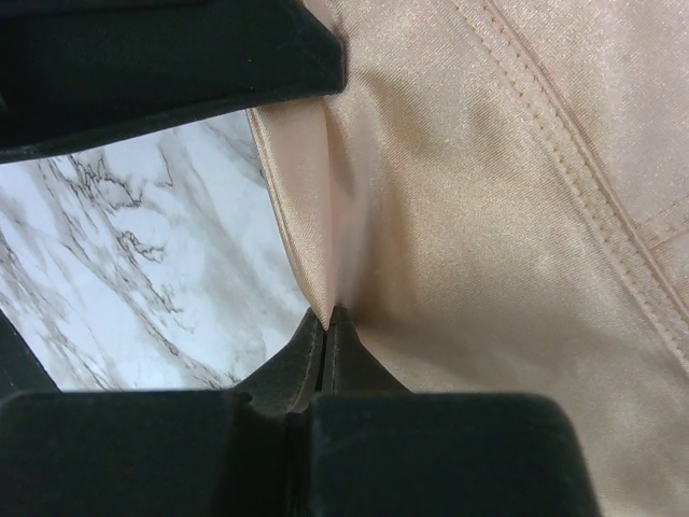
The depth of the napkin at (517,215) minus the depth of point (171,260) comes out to -8.6 centimetres.
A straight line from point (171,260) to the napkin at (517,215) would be 15.5 centimetres long.
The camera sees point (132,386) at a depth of 26.5 centimetres.
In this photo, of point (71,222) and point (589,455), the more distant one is point (71,222).
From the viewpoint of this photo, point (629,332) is 11.2 centimetres away.
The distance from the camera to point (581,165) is 10.3 centimetres.
